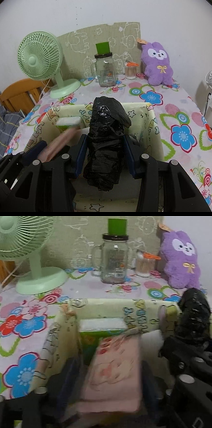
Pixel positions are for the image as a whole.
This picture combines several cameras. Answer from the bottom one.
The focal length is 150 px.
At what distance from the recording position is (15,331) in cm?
26.5

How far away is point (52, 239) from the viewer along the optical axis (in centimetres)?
44.9

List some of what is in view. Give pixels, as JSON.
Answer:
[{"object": "pink packet", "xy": [113, 373]}]

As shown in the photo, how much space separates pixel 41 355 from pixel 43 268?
1.464ft

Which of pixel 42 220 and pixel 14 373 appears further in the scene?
pixel 42 220

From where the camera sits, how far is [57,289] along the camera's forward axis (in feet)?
1.29

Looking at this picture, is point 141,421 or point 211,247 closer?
point 141,421

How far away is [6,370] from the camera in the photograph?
19.6 cm

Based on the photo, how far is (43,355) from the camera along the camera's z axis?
0.11 metres

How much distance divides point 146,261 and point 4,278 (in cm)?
52.1

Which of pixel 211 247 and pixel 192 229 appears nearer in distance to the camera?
pixel 192 229

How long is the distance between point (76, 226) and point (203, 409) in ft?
1.79

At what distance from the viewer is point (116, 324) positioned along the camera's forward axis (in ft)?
0.54

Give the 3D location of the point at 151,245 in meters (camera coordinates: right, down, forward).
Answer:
(0.164, -0.279, 0.480)

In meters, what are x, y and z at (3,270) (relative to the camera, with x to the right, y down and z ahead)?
(-0.391, -0.197, 0.451)

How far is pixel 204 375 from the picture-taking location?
6.1 cm

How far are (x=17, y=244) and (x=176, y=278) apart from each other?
44.1cm

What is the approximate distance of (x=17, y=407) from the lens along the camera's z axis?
6.0cm
